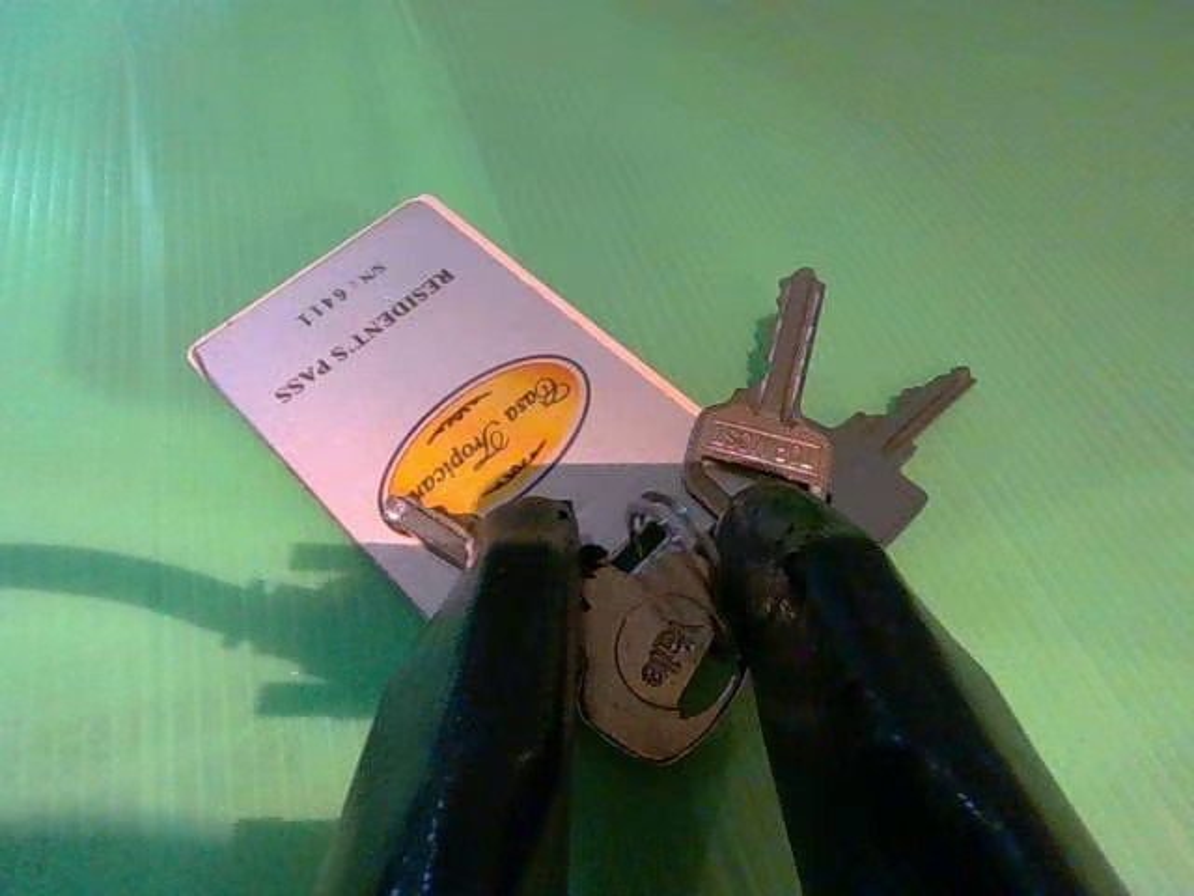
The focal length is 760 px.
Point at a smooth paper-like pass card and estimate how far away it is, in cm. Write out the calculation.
Position in the image: (413, 364)
Endpoints: (335, 516), (566, 304)
Size in the image = √((566 - 335)² + (516 - 304)²) = 314 px
Actual size ≈ 5.4 cm
Depth = focal length × actual size / size in the image = 760 × 5.4 / 314 = 13.1 cm
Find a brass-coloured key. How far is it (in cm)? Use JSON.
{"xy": [756, 434], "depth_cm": 12.4}
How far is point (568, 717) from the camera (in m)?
0.066
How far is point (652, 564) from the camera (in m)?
0.112
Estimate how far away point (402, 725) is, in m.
0.067
